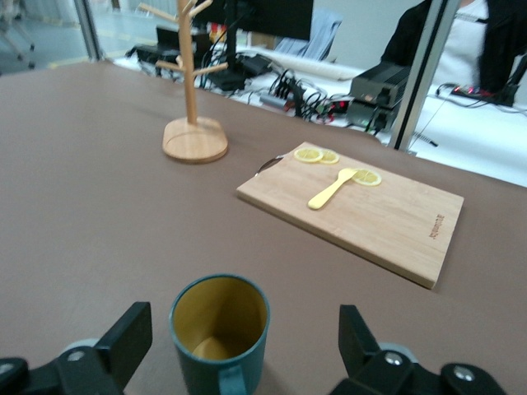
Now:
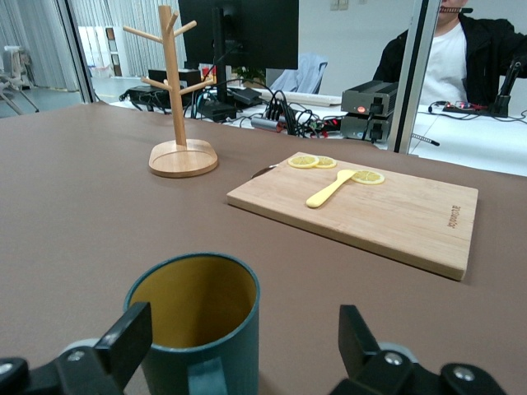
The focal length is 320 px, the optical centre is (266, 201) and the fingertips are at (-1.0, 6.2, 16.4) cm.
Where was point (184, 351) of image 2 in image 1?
[216, 363]
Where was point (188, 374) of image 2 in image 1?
[219, 377]
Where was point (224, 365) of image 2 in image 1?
[243, 370]
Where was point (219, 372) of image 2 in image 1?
[240, 376]
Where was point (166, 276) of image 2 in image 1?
[192, 294]
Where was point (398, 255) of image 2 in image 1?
[383, 262]
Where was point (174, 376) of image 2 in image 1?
[204, 375]
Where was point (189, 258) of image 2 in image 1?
[210, 279]
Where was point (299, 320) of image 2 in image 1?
[297, 317]
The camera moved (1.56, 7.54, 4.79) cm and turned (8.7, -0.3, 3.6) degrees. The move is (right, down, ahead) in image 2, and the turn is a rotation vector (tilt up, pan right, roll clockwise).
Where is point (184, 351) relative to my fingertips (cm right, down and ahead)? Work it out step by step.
Same point in image 1: (216, 363)
Lens distortion: small
With the camera's turn undone = (216, 363) rotated by (-8.7, 0.3, -3.6) degrees = (226, 433)
Parallax in y = 433 − 351 = 82 px
Pixels from centre = 433 − 201 = 232 px
Depth = (focal length × move down − pixels from centre × move ahead) ÷ parallax = (320 × 7.54 − 232 × 4.79) ÷ 82 = (2412.8 − 1111.28) ÷ 82 = 1301.52 ÷ 82 = 15.9 cm
Right of the camera = (x − centre x) × depth ÷ focal length = (184 − 266) × 15.9 ÷ 320 = -4.1 cm
Down from the camera = (y − centre y) × depth ÷ focal length = (351 − 201) × 15.9 ÷ 320 = 7.5 cm
Offset = (right, down, depth) − fingertips = (-4.1, 7.5, 15.9) − (-1.0, 6.2, 16.4) = (-3.1, 1.3, -0.5) cm
Is that point where the fingertips would close? maybe
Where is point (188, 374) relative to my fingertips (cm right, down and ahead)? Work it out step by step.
Same point in image 1: (219, 377)
Lens distortion: small
With the camera's turn undone = (219, 377) rotated by (-8.7, 0.3, -3.6) degrees = (230, 449)
Parallax in y = 449 − 374 = 75 px
Pixels from centre = 449 − 201 = 248 px
Depth = (focal length × move down − pixels from centre × move ahead) ÷ parallax = (320 × 7.54 − 248 × 4.79) ÷ 75 = (2412.8 − 1187.92) ÷ 75 = 1224.88 ÷ 75 = 16.3 cm
Right of the camera = (x − centre x) × depth ÷ focal length = (188 − 266) × 16.3 ÷ 320 = -4.0 cm
Down from the camera = (y − centre y) × depth ÷ focal length = (374 − 201) × 16.3 ÷ 320 = 8.8 cm
Offset = (right, down, depth) − fingertips = (-4.0, 8.8, 16.3) − (-1.0, 6.2, 16.4) = (-3.0, 2.6, -0.1) cm
Is that point where the fingertips would close? no
